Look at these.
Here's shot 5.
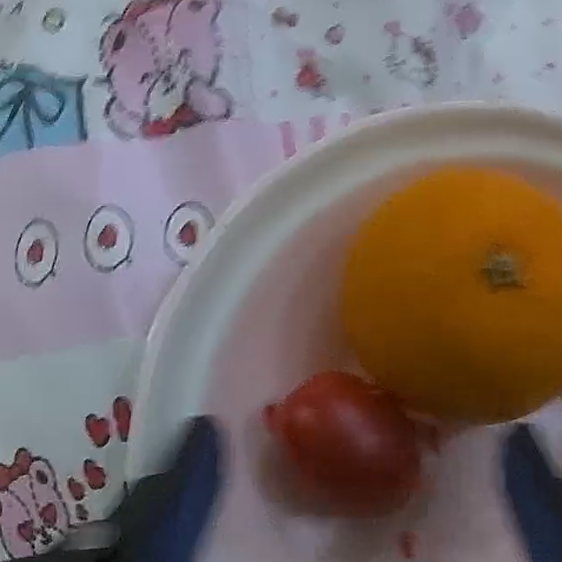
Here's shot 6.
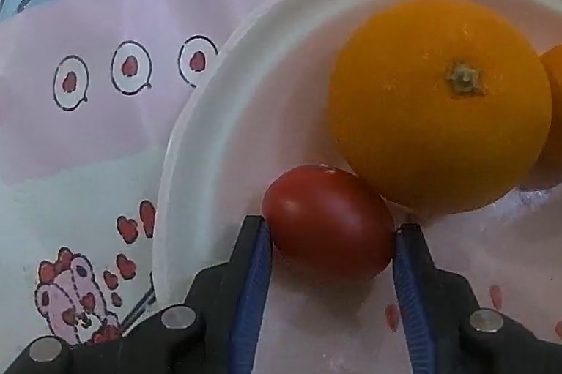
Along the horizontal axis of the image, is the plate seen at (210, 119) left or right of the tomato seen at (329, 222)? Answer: left
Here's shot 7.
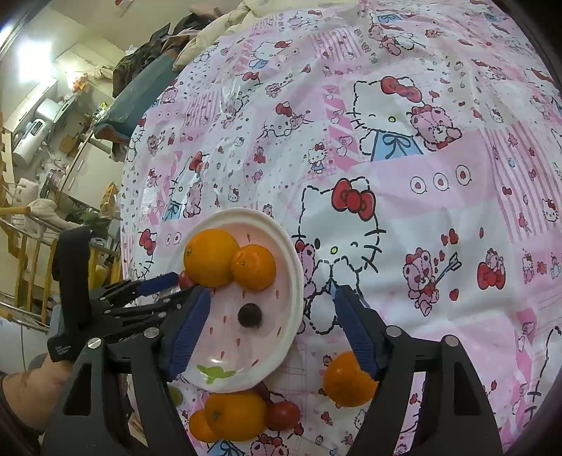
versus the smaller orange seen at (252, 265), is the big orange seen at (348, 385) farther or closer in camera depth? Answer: closer
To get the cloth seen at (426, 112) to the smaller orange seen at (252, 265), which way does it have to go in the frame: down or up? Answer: down
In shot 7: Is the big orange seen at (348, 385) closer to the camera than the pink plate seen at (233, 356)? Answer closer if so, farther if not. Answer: closer
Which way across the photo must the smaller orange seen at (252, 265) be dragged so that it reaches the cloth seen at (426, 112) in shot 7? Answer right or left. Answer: right
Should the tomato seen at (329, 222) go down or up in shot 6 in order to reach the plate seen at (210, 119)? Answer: up
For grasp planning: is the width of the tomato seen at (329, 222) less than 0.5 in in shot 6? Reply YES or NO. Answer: NO
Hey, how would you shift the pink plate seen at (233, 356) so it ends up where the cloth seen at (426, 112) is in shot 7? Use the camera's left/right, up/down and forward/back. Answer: right: 7.6 in; up: 9.7 in; back: 1.7 in
